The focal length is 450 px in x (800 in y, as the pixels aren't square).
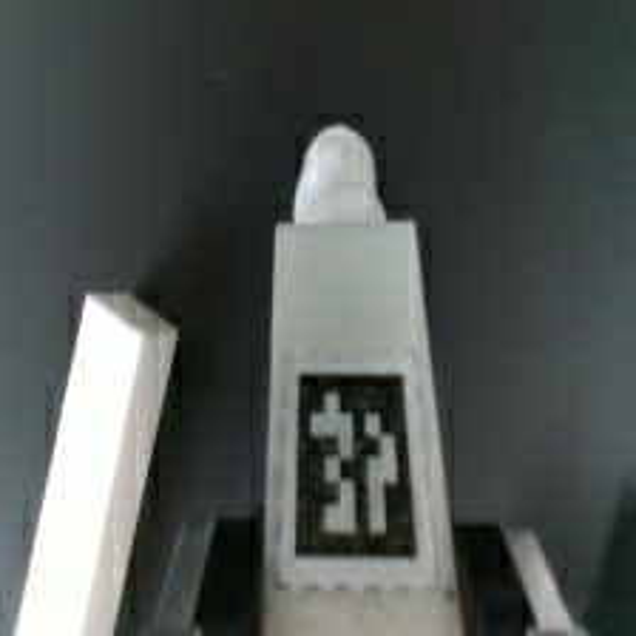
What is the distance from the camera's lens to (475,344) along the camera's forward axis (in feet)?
0.555

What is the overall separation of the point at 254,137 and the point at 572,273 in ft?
0.403

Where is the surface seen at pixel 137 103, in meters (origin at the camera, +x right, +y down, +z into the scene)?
(-0.072, -0.046, 0.175)

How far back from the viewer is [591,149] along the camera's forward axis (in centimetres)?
16.7

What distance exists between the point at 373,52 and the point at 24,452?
0.162m

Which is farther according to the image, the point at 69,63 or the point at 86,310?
the point at 69,63

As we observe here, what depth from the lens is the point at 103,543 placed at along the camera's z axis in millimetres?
148

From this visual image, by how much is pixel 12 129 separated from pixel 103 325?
0.076 m

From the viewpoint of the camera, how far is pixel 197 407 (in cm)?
17.5

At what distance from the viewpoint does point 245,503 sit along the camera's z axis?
17.4 cm

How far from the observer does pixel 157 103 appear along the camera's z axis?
174mm

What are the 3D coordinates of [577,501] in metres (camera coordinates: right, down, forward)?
(0.095, 0.039, 0.168)

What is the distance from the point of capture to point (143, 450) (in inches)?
6.54

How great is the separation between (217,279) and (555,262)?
12.8 centimetres

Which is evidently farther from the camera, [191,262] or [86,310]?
[191,262]

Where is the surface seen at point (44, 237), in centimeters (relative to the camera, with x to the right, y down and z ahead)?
(-10.9, -1.7, 17.6)

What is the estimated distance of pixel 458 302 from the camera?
16.9cm

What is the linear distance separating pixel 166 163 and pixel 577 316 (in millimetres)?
159

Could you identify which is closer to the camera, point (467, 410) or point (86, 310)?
point (86, 310)

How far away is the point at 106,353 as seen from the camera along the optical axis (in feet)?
0.470

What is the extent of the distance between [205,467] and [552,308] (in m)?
0.136
